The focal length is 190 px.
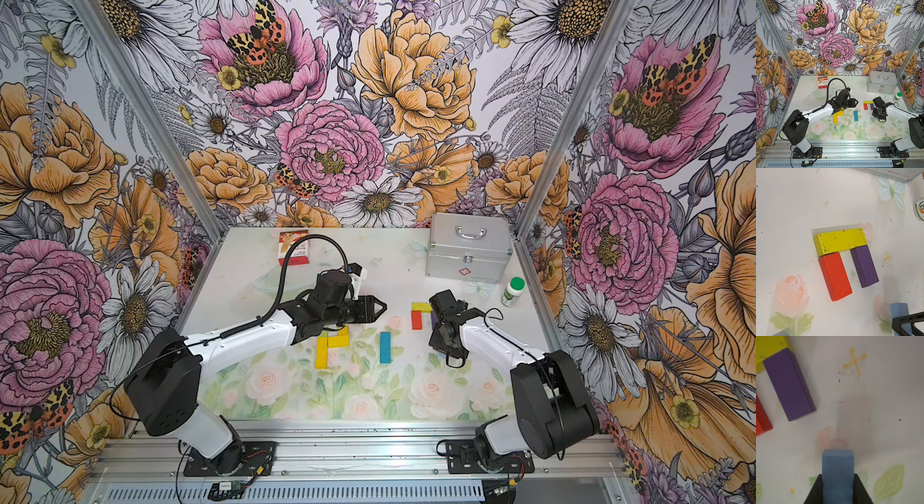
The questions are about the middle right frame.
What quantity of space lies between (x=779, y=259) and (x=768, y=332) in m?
0.08

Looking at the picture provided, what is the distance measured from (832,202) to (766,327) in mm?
201

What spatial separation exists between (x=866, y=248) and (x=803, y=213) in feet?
0.36

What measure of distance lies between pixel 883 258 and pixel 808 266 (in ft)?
0.50

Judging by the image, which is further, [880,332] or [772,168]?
[880,332]

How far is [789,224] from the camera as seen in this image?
0.27 metres

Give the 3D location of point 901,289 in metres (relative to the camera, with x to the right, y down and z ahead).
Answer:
(0.118, 0.069, 0.359)

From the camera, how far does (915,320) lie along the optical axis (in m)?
0.26

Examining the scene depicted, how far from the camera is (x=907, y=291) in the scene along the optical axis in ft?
1.20

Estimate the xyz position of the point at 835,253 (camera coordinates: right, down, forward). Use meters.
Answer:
(-0.006, 0.003, 0.276)

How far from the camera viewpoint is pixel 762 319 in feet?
0.71

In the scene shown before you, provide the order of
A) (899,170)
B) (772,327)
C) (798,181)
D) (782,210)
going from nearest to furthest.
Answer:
(772,327), (782,210), (798,181), (899,170)

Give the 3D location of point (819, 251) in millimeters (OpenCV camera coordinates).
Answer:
(-29, 0, 274)

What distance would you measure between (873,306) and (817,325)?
10.4cm

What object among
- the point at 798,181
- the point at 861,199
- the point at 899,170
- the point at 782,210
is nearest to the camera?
the point at 782,210

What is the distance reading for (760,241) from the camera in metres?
0.24

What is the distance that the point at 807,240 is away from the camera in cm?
27.5

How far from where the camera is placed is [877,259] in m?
0.34

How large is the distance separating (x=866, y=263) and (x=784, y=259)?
5.01 inches

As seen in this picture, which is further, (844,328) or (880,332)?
(880,332)

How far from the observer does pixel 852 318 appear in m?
0.28

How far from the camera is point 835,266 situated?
10.65 inches

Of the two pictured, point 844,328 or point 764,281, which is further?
point 844,328
